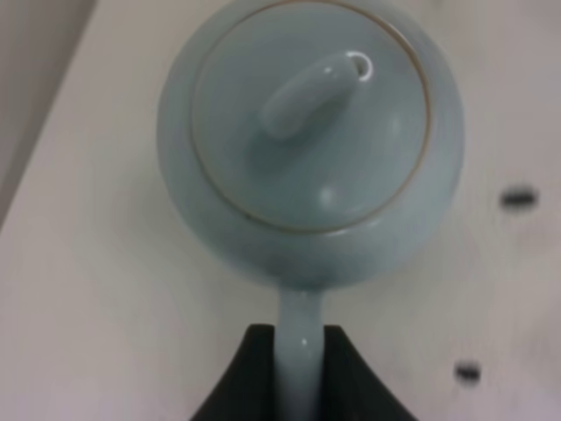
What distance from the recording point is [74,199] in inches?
13.06

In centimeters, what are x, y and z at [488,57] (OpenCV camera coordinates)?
(9.7, -7.0, 25.1)

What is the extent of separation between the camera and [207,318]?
288 millimetres

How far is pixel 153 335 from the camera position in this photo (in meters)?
0.30

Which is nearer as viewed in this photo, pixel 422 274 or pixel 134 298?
pixel 422 274

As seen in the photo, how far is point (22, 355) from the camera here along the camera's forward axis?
33.5 centimetres

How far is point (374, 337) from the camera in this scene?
0.26m

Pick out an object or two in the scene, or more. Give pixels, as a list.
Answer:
- teapot (306, 149)

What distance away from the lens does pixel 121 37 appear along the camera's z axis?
0.33 m

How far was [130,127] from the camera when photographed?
322 millimetres

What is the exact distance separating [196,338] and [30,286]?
124 millimetres

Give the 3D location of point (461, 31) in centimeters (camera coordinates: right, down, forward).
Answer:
(8.7, -8.5, 25.7)

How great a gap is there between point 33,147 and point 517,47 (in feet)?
0.95

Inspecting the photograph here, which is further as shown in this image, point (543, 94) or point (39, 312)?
point (39, 312)

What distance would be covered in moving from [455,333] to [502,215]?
57mm

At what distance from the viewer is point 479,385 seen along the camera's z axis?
0.777 feet

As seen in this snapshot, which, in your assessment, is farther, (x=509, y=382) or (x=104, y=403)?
(x=104, y=403)

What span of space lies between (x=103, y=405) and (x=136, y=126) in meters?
0.16
